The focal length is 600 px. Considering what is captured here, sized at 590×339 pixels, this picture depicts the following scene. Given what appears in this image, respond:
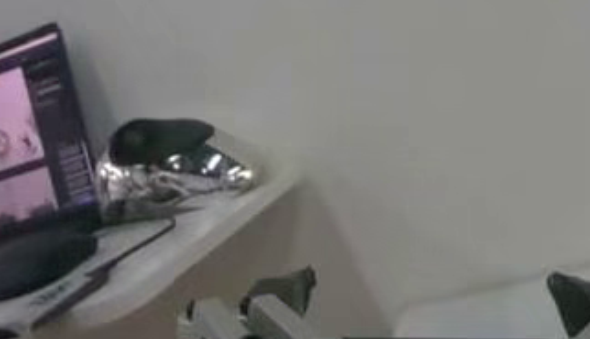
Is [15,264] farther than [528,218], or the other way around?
[528,218]

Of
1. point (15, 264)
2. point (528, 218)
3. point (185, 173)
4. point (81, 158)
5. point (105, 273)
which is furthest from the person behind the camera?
point (81, 158)

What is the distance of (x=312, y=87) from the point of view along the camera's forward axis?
0.721m

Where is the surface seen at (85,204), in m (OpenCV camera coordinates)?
(-0.248, 0.040, 0.795)

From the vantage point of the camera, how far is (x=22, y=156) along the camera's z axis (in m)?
0.831

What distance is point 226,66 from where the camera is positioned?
0.755 m

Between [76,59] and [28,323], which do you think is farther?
[76,59]

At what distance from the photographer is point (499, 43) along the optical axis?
2.062 feet

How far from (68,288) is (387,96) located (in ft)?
1.266

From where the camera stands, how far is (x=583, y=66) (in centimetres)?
60.2

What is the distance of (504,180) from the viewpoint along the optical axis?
66.4 centimetres

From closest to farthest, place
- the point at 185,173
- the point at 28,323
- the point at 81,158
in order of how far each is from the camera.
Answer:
the point at 28,323 → the point at 185,173 → the point at 81,158

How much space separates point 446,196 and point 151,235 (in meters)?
0.322

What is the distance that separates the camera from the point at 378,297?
0.757 meters

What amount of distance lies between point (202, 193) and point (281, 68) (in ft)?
0.559

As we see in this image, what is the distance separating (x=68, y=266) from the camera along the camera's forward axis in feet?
1.871

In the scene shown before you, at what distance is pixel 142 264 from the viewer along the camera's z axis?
505mm

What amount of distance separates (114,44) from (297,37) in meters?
0.244

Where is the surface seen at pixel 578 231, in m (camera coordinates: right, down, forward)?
(0.321, 0.072, 0.646)

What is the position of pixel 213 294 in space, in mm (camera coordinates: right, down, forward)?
(-102, 163, 840)

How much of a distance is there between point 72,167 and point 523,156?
1.785 feet

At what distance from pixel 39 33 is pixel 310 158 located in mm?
375

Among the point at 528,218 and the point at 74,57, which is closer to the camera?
the point at 528,218
